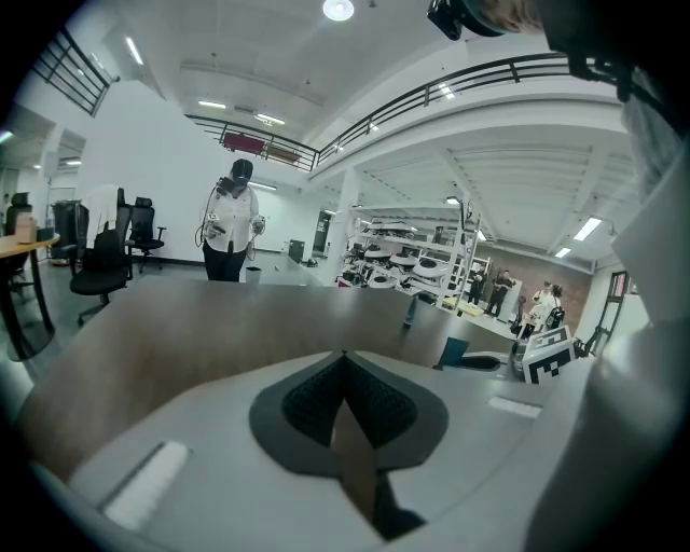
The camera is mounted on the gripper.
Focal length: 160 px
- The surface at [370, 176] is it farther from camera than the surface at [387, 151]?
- Yes.
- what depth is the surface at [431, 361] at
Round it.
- Approximately 0.3 m.
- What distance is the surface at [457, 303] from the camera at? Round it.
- Approximately 1.7 m.
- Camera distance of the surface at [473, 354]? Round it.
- Approximately 0.2 m.
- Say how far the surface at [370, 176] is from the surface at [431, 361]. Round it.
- Approximately 3.9 m.
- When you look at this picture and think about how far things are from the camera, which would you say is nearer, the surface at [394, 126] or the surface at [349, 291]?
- The surface at [349, 291].
